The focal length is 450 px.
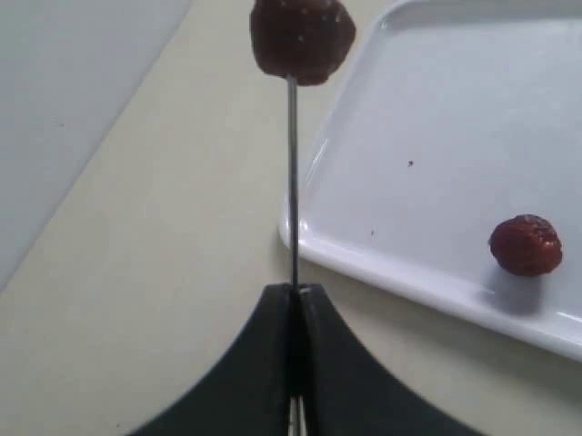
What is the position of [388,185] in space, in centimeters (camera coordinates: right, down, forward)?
(5.7, -0.7, 25.8)

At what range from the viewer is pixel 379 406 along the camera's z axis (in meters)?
0.066

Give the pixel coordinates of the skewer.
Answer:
[292, 182]

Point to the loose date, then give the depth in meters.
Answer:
(526,246), 0.184 meters

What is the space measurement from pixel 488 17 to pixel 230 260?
22.2cm

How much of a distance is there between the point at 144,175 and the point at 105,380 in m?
0.170

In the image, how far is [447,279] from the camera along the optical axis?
0.710 ft

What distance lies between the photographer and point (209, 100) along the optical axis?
1.308 ft

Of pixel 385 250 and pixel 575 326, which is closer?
pixel 575 326

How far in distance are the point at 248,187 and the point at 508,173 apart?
0.168 meters

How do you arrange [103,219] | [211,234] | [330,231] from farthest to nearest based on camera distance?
[103,219] > [211,234] > [330,231]

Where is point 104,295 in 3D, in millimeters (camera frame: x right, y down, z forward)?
(-143, 76, 348)

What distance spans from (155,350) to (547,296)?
0.754ft

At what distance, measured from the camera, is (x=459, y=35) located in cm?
28.2

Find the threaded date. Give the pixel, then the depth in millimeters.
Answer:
[303, 36], 92 millimeters

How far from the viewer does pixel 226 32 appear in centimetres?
43.8

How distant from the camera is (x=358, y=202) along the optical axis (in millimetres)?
264

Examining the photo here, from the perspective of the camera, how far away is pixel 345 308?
23.9cm

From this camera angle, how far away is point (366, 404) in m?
0.066
